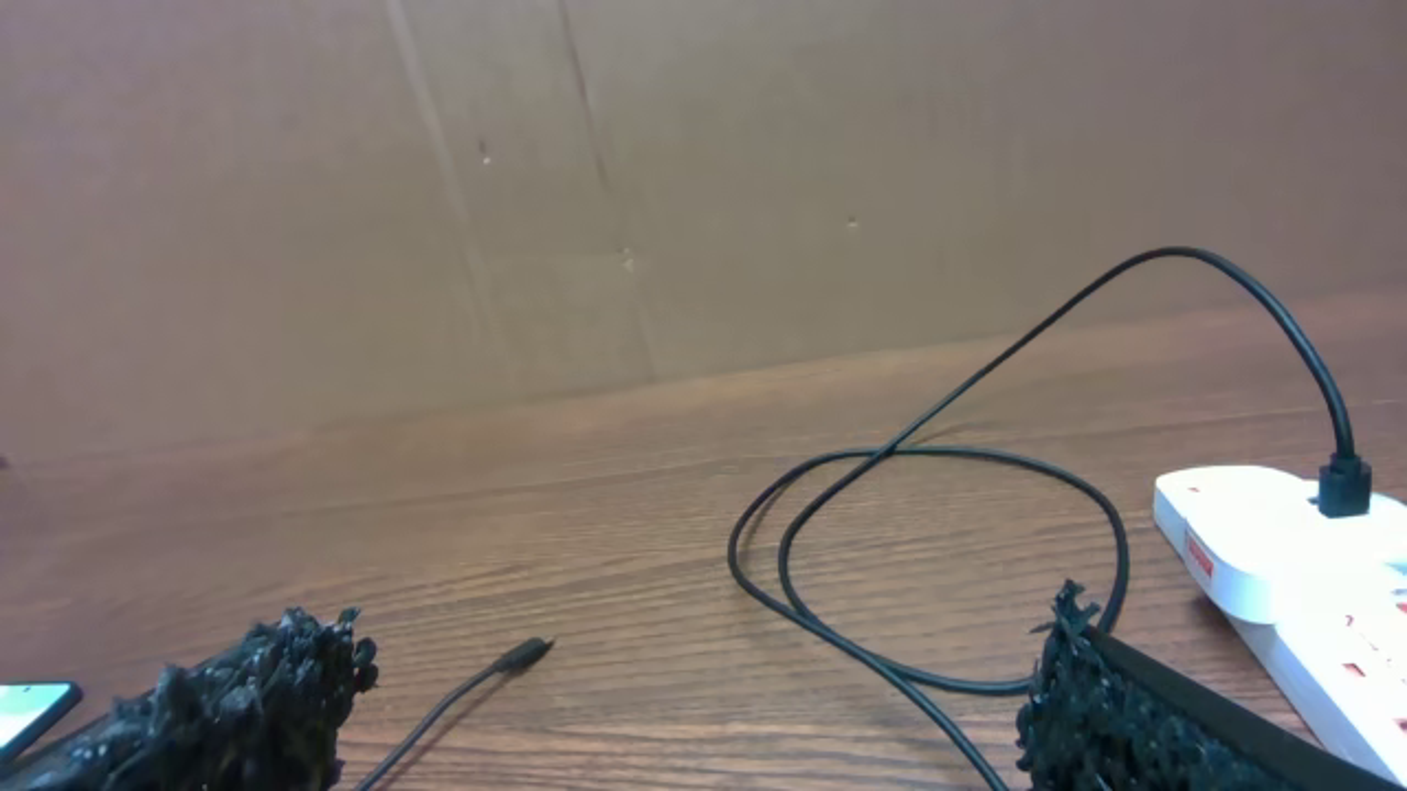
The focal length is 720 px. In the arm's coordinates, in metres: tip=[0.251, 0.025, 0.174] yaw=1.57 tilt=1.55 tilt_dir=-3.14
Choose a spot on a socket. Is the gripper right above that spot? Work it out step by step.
Socket: at (1287, 548)
Where the gripper would land: below the image
Error right in the image: about 0.191 m
Error up in the image: about 0.139 m
Image right, in the arm's axes = (cos(yaw), sin(yaw)) = (cos(1.57), sin(1.57)) = (0.001, 1.000)
Image up, in the arm's axes = (-sin(yaw), cos(yaw)) = (-1.000, 0.001)
Move = error right * image right + error up * image up = 0.191 * (0.001, 1.000) + 0.139 * (-1.000, 0.001) = (-0.139, 0.191) m
Target = tip + move = (0.251, 0.025) + (-0.139, 0.191) = (0.112, 0.216) m
Length of the move = sqrt((-0.139)^2 + 0.191^2) = 0.236 m
Lined up (within 0.02 m)? 0.236 >= 0.02, so no
